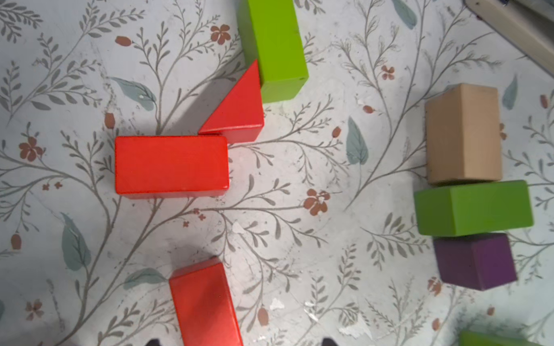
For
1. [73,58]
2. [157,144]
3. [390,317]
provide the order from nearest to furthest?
[157,144] < [73,58] < [390,317]

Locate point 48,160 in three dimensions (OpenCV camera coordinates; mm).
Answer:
(-134, -7, 143)

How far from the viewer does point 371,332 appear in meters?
0.18

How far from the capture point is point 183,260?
0.509 ft

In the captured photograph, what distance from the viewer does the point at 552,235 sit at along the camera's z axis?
0.24 m

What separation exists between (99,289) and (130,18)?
161 millimetres

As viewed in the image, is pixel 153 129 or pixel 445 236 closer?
pixel 153 129

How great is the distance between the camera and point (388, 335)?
0.617ft

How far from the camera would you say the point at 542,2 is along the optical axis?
243mm

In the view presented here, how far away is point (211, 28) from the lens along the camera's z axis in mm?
188

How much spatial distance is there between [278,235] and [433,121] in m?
0.14

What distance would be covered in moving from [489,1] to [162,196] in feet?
0.93

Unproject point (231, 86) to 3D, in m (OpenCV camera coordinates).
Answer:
(-0.032, -0.054, 0.185)

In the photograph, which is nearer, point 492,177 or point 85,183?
point 85,183

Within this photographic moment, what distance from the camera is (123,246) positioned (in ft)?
0.48

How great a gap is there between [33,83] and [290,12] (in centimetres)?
15.9

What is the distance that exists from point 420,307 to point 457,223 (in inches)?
2.41

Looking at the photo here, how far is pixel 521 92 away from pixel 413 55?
101mm

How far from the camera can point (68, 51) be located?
157 mm

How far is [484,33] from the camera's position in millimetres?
258

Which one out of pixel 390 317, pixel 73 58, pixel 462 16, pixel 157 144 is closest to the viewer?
pixel 157 144

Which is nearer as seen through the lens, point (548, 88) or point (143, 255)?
point (143, 255)

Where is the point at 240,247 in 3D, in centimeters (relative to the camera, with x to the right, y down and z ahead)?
(-2.4, 4.5, 16.7)
